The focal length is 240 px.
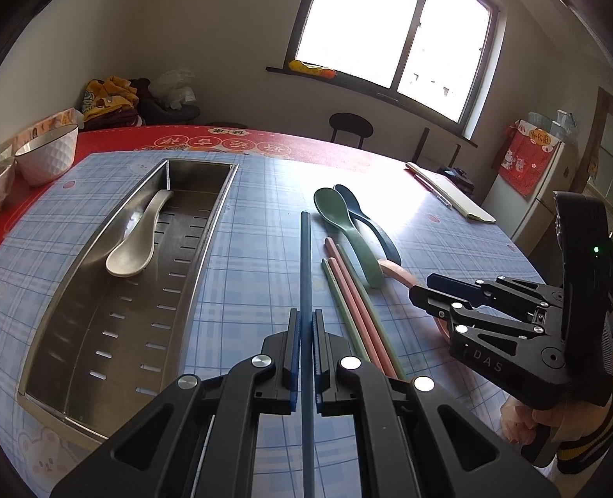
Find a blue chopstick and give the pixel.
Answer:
(305, 259)

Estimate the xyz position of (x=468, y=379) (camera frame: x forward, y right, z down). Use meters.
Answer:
(0.149, 0.140, 0.111)

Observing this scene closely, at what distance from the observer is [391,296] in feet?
0.682

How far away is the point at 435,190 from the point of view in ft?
1.634

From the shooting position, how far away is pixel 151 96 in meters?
0.688

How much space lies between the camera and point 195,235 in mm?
206

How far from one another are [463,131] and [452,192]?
1413 millimetres

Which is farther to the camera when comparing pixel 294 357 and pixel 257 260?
pixel 257 260

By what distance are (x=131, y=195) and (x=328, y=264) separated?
0.626ft

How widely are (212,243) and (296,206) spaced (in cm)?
12.3

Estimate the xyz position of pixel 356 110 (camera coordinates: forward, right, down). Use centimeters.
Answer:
(116.7, 28.4, -77.9)

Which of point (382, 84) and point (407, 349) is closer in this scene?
point (407, 349)

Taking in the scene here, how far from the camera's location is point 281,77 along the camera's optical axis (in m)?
0.993

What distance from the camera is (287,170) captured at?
37.5 cm

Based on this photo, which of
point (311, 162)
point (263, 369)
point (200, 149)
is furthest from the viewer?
point (311, 162)

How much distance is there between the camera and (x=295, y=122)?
3.825 ft

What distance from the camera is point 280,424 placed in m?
0.108

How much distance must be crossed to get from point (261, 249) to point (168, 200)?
0.434ft
